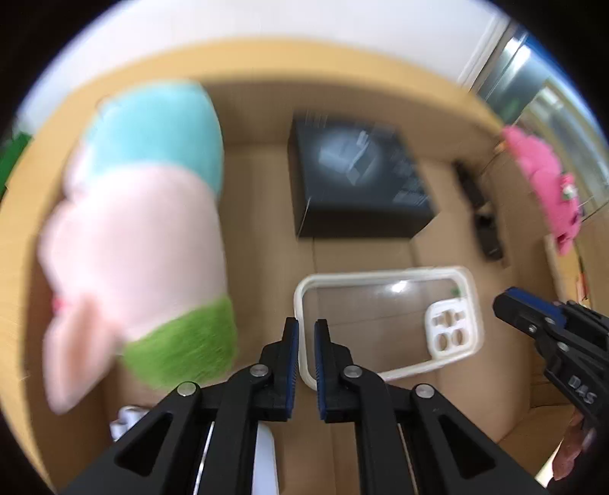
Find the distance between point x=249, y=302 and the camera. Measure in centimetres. About 15.5cm.
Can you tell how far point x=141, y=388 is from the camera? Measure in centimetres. About 11.7cm.
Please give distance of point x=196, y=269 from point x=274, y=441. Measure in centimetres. About 12.3cm.
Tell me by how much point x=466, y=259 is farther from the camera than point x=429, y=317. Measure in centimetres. About 3.0cm.
